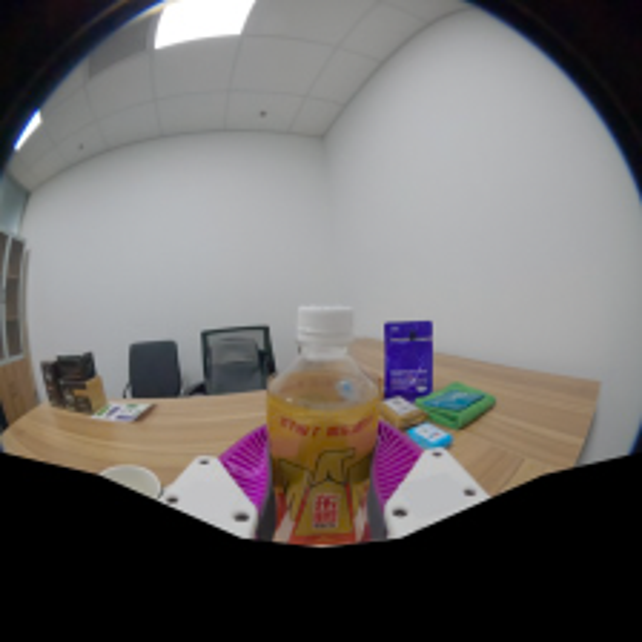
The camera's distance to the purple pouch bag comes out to 57 centimeters.
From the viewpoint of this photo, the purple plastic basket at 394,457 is 10 centimeters away.
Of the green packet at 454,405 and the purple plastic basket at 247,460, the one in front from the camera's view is the purple plastic basket.
